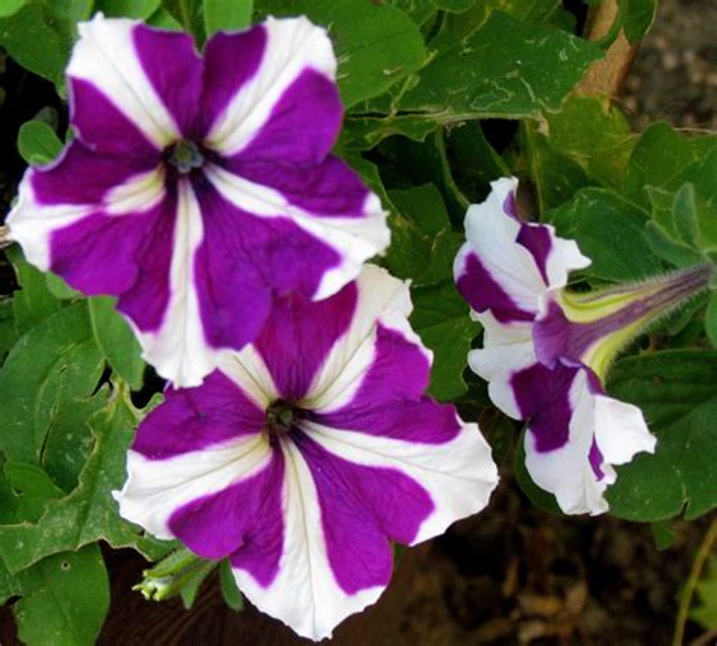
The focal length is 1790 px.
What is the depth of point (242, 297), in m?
0.291
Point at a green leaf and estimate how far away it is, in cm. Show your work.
Position in the image: (499, 71)
Opposite edges: (398, 100), (599, 52)
Size in the image = √((599 − 398)² + (100 − 52)²) = 207 px
True size ≈ 4.4 cm
Depth = focal length × true size ÷ size in the image = 1790 × 4.4 ÷ 207 = 38.0 cm
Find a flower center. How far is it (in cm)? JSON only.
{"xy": [280, 419], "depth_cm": 32.6}
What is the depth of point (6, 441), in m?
0.374
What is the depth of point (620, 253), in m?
0.367
